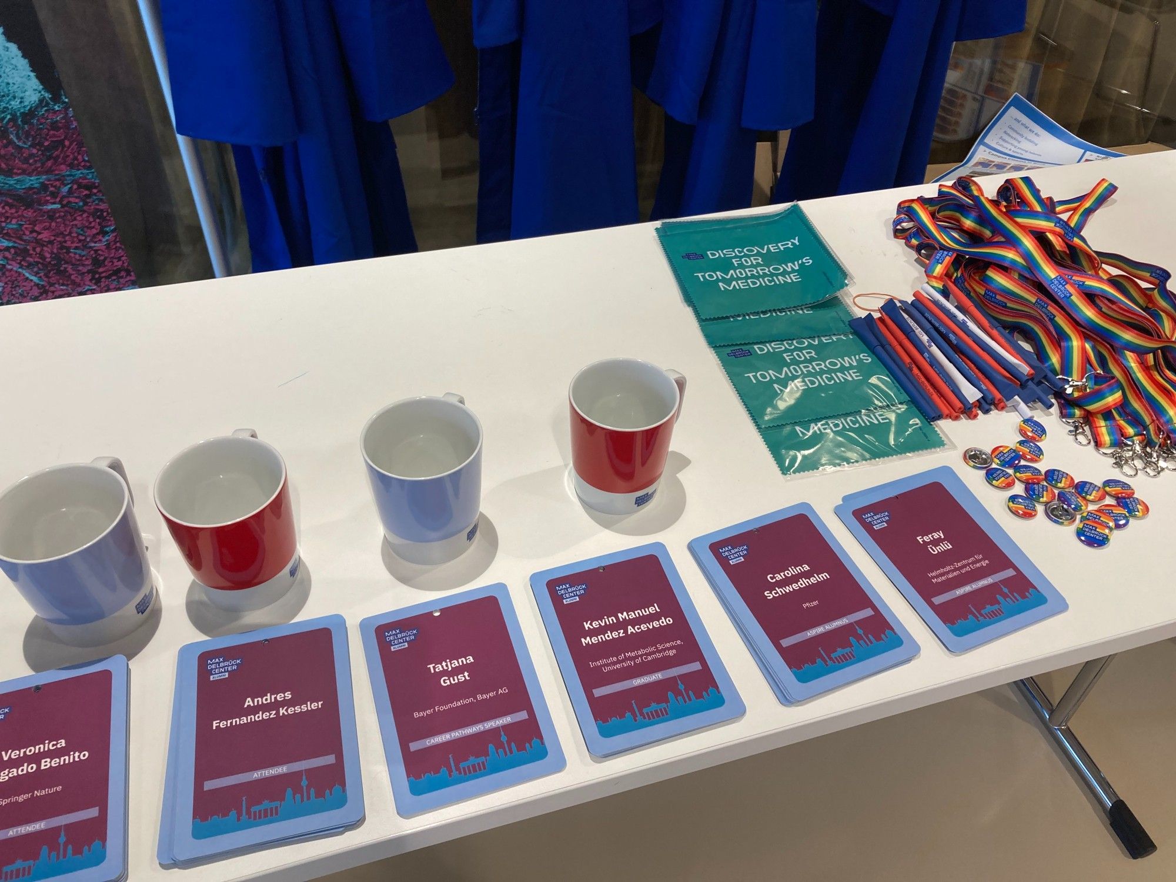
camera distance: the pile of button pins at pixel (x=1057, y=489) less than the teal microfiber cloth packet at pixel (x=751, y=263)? Yes
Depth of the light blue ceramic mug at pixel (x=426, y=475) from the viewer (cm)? 73.2 centimeters.
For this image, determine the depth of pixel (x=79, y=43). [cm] About 129.1 centimeters.
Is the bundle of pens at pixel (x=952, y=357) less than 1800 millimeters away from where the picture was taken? Yes
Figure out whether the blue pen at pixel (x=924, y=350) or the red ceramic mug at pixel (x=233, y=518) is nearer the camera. The red ceramic mug.
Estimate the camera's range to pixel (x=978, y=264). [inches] About 36.8 inches.
